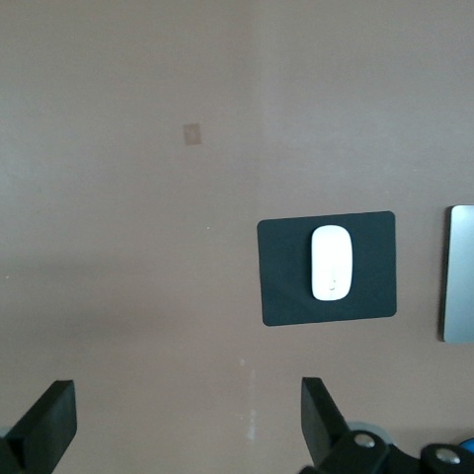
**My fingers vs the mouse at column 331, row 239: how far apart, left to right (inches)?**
7.1 inches to the right.

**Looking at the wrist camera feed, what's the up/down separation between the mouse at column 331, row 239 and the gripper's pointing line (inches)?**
1.2 inches up.

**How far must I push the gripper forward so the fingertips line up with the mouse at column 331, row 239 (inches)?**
~15.9 inches.

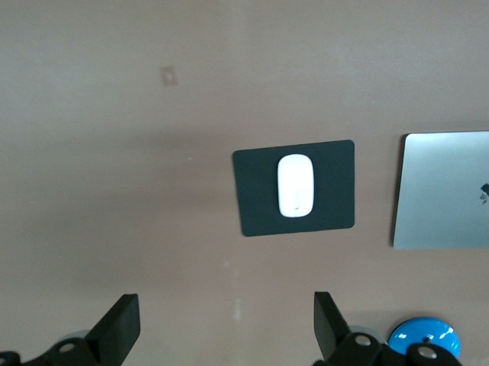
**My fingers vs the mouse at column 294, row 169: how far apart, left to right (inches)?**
3.5 inches to the right.

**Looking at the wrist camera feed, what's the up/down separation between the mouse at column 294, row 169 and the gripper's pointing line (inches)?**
2.4 inches up.

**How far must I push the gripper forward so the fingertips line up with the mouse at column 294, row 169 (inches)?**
~13.5 inches.

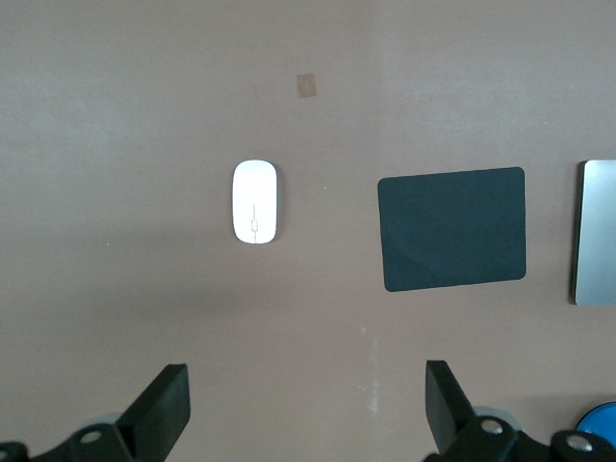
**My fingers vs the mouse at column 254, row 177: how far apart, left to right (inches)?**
3.8 inches to the left.

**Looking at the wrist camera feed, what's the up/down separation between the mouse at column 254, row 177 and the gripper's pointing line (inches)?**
3.3 inches up.

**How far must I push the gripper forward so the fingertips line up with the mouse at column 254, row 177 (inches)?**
~15.0 inches.

